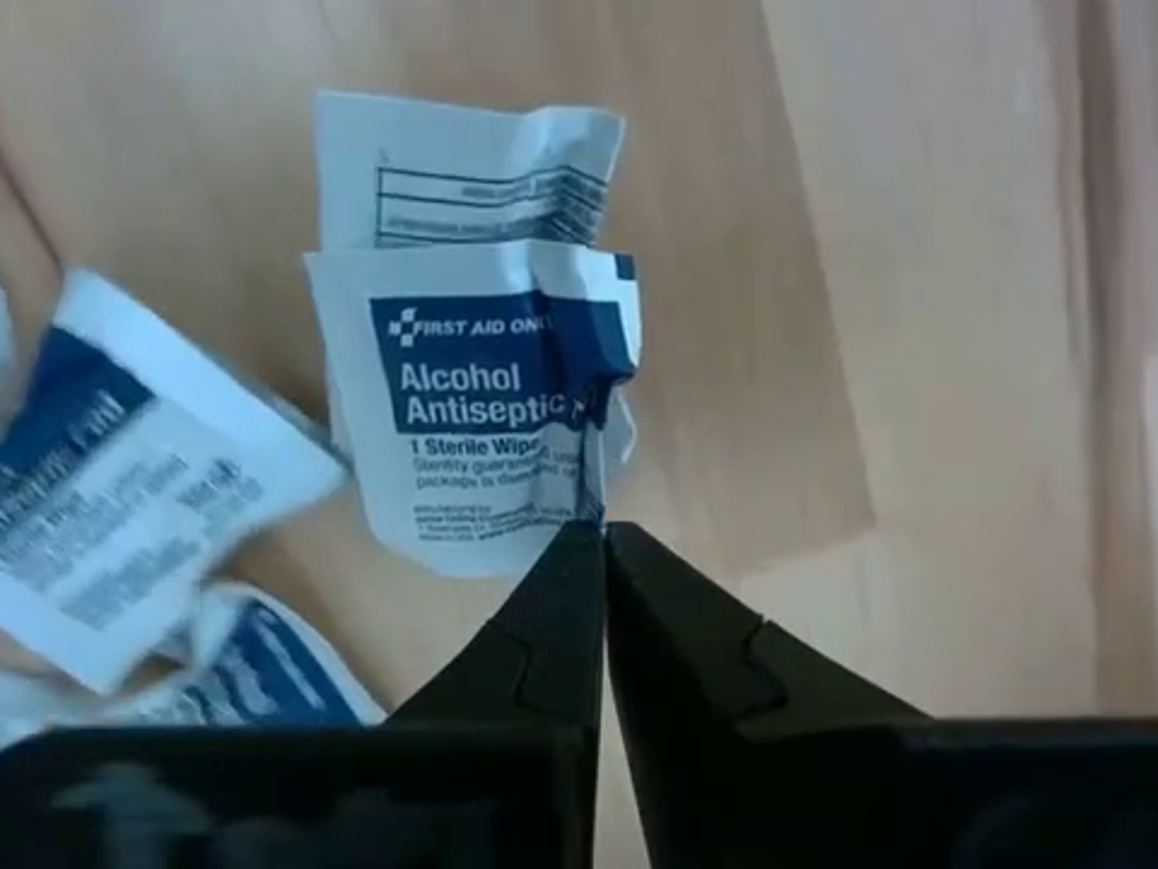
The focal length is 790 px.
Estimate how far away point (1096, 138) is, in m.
0.103
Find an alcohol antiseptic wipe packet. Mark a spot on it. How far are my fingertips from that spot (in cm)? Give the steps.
Where the fingertips would meet: at (622, 561), depth ≈ 10.9 cm
Alcohol antiseptic wipe packet: at (442, 172), depth ≈ 9.4 cm
Ahead = object depth − fingertip depth = 9.4 − 10.9 = -1.5 cm
Right of the fingertips ≈ -2.3 cm
Down from the fingertips ≈ -4.9 cm
Distance = √(ahead² + right² + down²) = √((-1.5)² + (-2.3)² + (-4.9)²) = 5.6 cm
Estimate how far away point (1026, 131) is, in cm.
10.2
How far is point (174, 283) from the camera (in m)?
0.102
